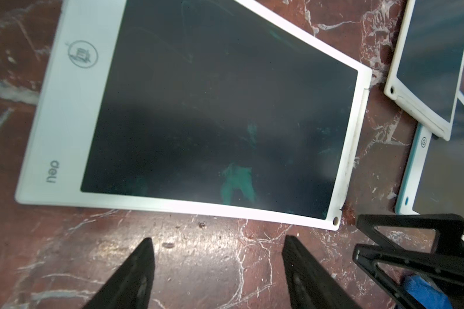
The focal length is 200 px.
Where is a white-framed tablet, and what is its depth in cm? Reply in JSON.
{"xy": [201, 110], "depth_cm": 13.9}
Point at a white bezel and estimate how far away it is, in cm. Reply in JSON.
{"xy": [94, 3], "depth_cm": 10.7}
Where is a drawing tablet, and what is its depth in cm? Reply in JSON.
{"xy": [442, 187], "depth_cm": 28.4}
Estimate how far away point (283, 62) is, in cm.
16.2
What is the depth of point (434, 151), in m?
0.268
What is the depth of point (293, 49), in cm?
16.5
